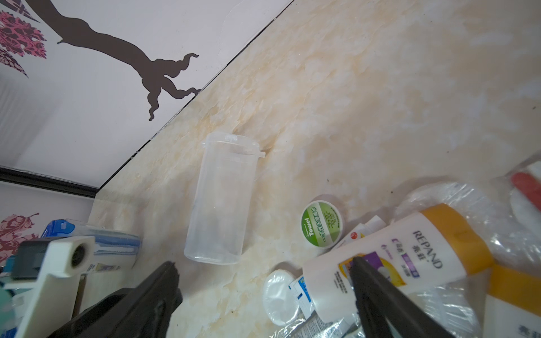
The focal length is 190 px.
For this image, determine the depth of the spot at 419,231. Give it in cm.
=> The camera is 14.0 centimeters from the spot at 419,231.
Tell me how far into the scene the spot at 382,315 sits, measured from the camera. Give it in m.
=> Its depth is about 0.074 meters.
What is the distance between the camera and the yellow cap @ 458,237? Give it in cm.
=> It's 13.2 centimeters away.
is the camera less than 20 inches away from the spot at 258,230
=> Yes.
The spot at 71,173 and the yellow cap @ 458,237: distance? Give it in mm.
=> 993 millimeters or so.
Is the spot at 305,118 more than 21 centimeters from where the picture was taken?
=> Yes.
